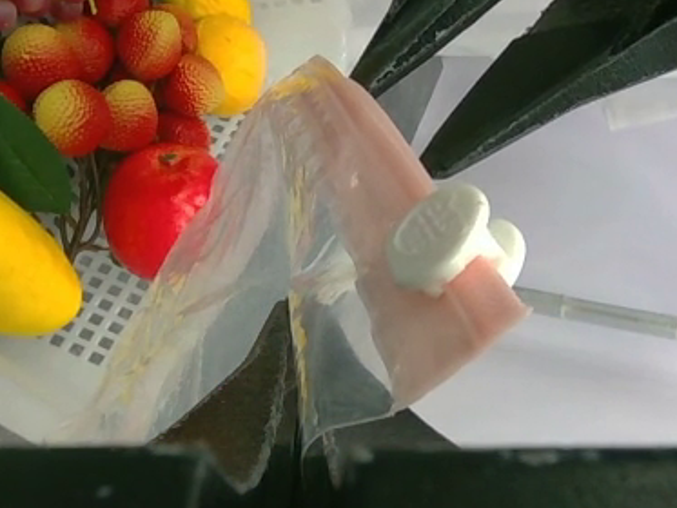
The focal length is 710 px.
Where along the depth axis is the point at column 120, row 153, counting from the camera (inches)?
15.4

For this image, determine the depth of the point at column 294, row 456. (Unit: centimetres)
8.5

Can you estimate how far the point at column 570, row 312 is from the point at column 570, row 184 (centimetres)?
24.5

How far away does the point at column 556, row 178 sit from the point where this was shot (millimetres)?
899

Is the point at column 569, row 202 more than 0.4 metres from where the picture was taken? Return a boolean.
true

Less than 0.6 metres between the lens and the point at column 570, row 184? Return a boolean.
false

